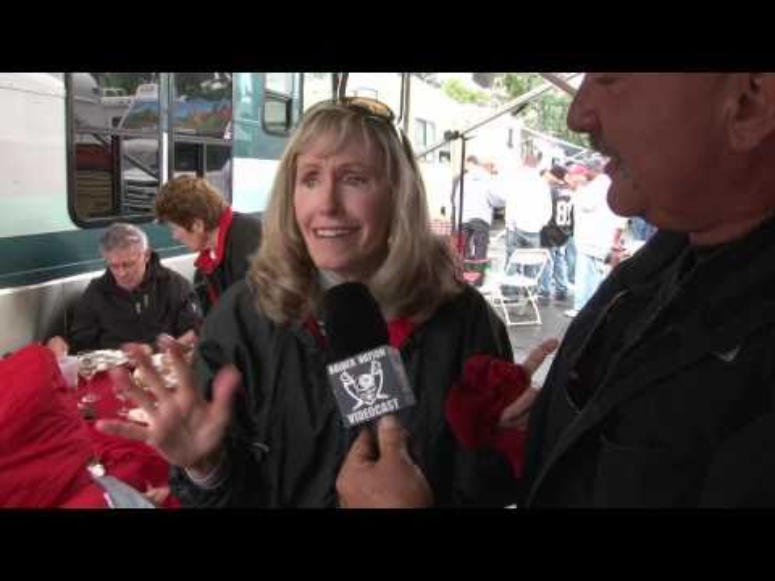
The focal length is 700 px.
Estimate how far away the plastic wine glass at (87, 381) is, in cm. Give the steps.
Edges: (90, 352), (87, 405)
Physical size ~ 21.5 cm
Size in pixels = sqrt((90 - 87)**2 + (405 - 352)**2) = 53 px
Depth = focal length * physical size / size in pixels = 700 * 21.5 / 53 = 284.0 cm
